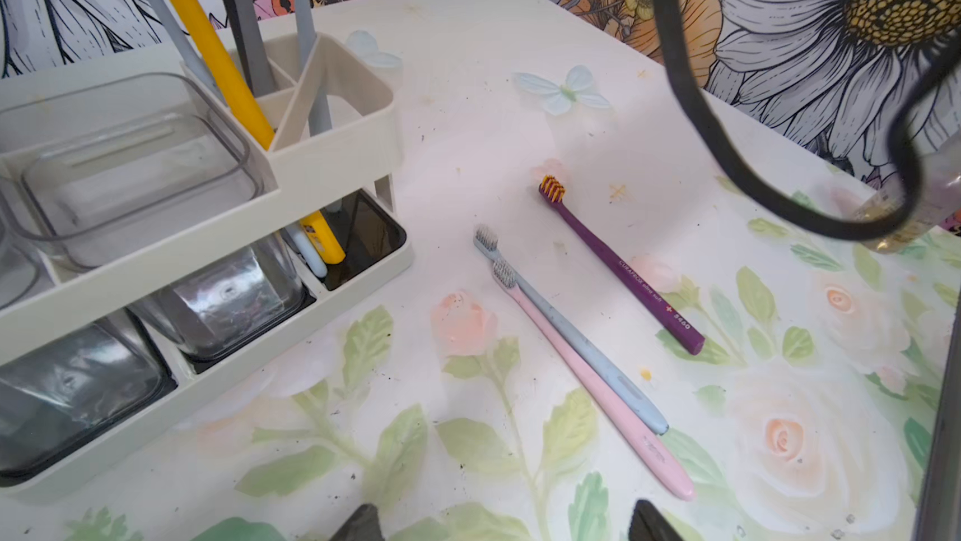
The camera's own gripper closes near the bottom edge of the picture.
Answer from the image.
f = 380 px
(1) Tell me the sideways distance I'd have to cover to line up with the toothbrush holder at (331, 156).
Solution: Just about 82 millimeters left.
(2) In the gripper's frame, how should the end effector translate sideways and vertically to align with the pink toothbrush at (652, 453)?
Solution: Shift 86 millimeters right and 84 millimeters down.
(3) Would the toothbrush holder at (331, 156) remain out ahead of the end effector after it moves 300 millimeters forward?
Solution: No
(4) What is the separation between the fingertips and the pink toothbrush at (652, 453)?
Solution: About 159 millimeters straight-line.
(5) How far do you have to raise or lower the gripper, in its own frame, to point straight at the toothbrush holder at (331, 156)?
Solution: Move the gripper 70 millimeters up.
